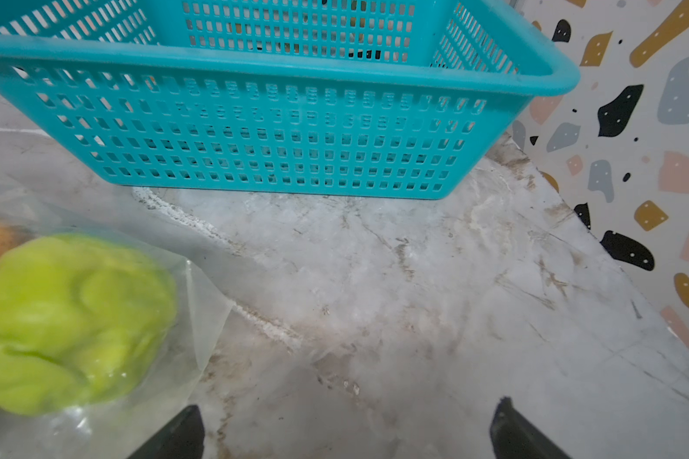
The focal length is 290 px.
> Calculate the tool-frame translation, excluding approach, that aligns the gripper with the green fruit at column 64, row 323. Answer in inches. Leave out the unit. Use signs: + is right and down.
[-3.9, -0.9]
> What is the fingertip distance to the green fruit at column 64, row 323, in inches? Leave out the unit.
4.1
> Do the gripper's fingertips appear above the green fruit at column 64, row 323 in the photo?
no
